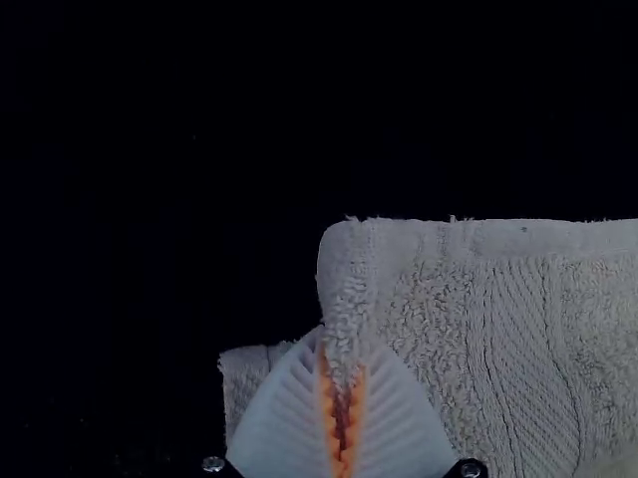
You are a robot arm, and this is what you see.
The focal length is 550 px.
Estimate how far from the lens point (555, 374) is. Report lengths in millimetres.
~156 mm
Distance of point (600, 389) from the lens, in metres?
~0.153 m
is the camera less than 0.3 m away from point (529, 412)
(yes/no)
Yes
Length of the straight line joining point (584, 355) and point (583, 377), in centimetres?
~0.8 cm
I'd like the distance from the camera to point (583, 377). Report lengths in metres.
~0.155 m
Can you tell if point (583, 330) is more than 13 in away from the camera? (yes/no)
No
